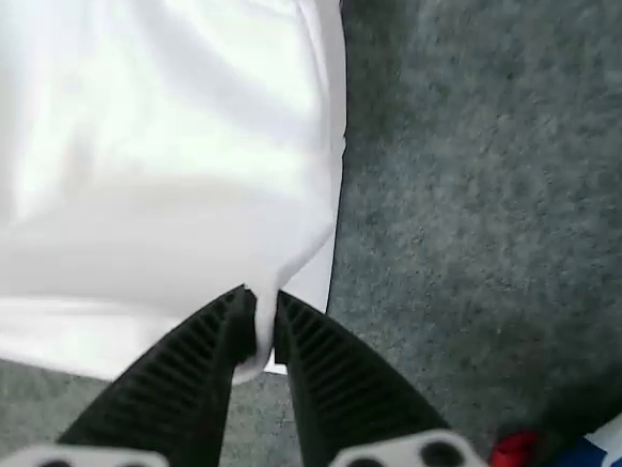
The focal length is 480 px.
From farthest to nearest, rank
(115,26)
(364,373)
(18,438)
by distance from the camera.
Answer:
(18,438), (115,26), (364,373)

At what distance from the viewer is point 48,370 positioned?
0.230 m

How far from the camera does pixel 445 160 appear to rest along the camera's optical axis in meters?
0.193

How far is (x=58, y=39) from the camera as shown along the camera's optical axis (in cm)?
17.1

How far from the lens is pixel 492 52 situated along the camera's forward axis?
0.179m

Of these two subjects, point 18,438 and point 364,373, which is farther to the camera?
point 18,438

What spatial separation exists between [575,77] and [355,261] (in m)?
0.107

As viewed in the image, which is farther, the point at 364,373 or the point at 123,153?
the point at 123,153

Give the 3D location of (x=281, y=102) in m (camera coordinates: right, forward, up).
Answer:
(-0.010, 0.170, 0.046)

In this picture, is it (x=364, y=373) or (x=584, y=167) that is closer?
(x=364, y=373)

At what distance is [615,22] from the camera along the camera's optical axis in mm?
175

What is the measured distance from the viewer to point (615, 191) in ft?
0.643

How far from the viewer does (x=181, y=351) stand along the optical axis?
0.104m

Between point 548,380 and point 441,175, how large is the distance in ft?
0.366

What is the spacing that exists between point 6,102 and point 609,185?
0.765 ft

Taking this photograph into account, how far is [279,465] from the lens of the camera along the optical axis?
248 mm

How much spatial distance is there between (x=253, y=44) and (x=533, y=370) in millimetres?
185

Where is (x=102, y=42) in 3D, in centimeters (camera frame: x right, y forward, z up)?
(-7.4, 16.9, 6.7)

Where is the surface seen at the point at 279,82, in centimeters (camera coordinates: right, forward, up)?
(-1.1, 16.8, 5.2)

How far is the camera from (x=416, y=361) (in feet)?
0.740

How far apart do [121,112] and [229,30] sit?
0.164 feet

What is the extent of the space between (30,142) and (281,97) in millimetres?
99

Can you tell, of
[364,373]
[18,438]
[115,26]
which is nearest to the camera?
[364,373]
